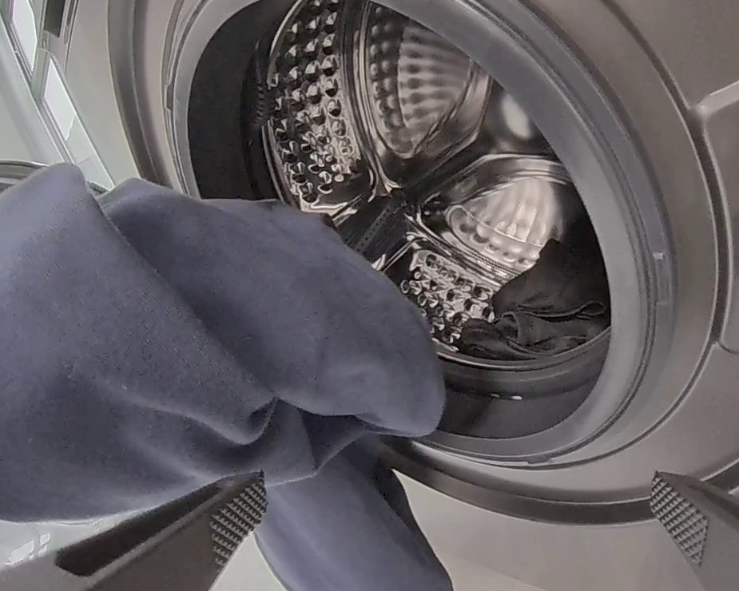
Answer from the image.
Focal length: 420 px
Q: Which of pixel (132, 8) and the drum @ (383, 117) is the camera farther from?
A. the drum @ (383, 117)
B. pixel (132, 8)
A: A.
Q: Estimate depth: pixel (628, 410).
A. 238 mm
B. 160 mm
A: B.
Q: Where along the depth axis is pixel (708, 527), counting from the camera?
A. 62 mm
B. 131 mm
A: A.
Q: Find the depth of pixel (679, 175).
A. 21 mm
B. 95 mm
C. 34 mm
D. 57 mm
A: B.
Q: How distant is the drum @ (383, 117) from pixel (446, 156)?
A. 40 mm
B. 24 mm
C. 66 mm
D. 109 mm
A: D.
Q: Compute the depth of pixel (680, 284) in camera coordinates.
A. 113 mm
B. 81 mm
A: A.
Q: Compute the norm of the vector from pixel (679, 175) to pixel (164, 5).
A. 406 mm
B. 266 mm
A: B.
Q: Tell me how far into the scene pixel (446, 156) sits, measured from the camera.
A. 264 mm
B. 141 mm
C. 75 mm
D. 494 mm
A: D.
